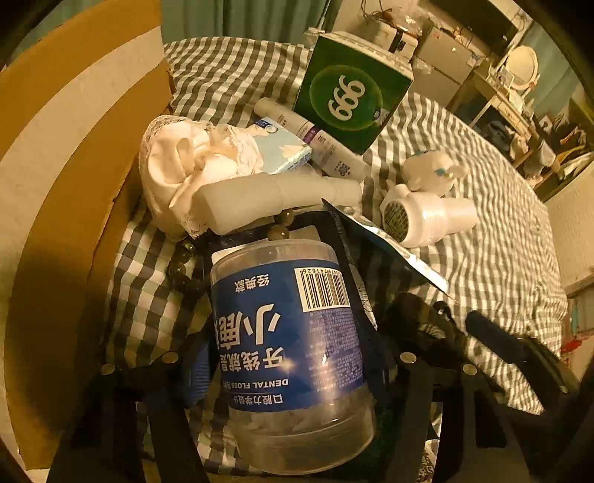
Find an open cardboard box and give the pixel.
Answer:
(67,167)

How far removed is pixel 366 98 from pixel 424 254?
0.433 ft

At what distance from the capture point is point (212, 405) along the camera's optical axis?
11.0 cm

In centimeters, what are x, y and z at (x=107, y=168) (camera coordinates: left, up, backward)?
(9.9, 4.6, -8.9)

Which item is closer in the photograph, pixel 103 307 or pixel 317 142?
pixel 103 307

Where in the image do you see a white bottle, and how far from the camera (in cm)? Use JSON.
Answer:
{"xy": [427, 215], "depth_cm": 14.0}

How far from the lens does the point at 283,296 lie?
0.257 feet

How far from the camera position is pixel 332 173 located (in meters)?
0.18

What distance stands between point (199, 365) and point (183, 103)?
0.23 metres

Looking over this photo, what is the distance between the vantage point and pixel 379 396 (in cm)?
6.6

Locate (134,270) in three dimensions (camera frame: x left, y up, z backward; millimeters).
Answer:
(104, -12, -129)

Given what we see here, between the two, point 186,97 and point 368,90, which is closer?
point 368,90

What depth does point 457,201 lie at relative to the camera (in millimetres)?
159

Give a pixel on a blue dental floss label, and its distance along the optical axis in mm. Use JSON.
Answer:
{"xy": [289, 341], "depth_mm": 73}

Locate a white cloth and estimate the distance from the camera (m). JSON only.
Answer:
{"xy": [186, 164], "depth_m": 0.097}

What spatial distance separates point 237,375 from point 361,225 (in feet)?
0.28

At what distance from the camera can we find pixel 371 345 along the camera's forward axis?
8.3 centimetres

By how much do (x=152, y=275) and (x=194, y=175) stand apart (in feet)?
0.25

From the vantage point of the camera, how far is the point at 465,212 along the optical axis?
0.16 m

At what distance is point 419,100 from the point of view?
226 millimetres

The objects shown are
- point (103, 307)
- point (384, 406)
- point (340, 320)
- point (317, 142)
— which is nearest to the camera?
point (384, 406)
